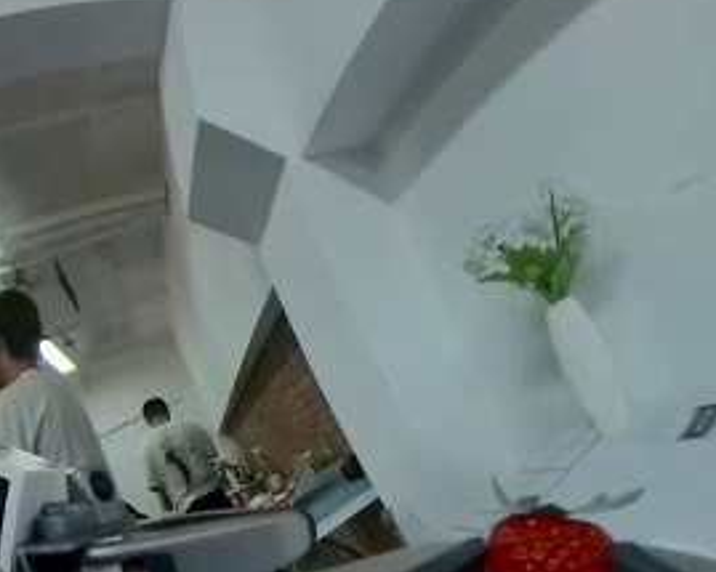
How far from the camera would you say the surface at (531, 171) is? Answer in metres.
0.59 metres
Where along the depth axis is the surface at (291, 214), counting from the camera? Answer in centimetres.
95 centimetres
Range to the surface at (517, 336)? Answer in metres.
0.70 metres
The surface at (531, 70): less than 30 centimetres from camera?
no
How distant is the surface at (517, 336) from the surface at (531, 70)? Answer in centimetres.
46 centimetres
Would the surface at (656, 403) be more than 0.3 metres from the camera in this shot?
yes
